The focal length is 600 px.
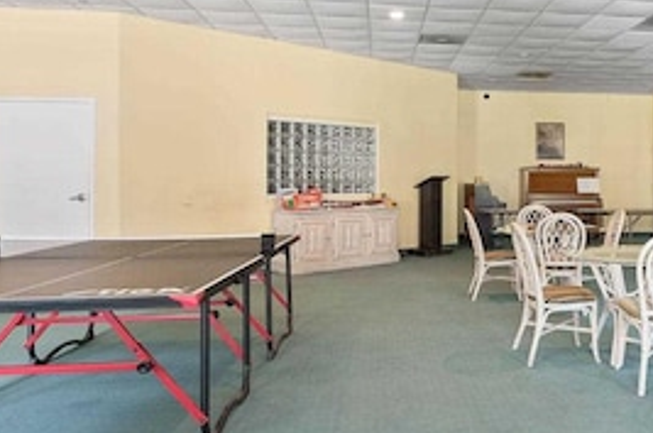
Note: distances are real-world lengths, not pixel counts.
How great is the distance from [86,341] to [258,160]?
3556mm

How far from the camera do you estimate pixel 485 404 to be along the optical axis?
325 cm

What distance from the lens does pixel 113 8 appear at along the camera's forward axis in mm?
6943

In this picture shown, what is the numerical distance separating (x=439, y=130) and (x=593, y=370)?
21.2 feet

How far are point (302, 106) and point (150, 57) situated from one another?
6.40 feet

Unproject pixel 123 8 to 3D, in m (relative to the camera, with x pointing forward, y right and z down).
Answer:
(6.91, -2.01, -2.24)

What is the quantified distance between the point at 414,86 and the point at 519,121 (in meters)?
3.25

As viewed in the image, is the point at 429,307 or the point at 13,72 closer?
the point at 429,307

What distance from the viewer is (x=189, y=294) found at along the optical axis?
270 centimetres

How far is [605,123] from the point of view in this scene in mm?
11221

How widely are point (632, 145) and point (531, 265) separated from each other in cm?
906

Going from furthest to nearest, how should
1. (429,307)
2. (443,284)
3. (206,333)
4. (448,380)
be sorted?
1. (443,284)
2. (429,307)
3. (448,380)
4. (206,333)

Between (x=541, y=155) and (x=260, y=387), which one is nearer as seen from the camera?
(x=260, y=387)

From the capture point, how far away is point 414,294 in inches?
249

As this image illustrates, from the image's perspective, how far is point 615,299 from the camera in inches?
137

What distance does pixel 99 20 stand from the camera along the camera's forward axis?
23.3ft

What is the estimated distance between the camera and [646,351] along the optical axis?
121 inches

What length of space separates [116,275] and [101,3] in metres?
4.27

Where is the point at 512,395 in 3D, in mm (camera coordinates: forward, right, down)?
(3342, 1073, 1009)

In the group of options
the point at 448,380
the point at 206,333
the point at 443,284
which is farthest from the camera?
the point at 443,284

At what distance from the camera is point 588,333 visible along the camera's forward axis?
443cm

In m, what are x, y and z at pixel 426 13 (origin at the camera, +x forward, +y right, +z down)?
(6.22, 1.10, -2.21)

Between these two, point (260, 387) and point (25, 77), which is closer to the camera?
point (260, 387)
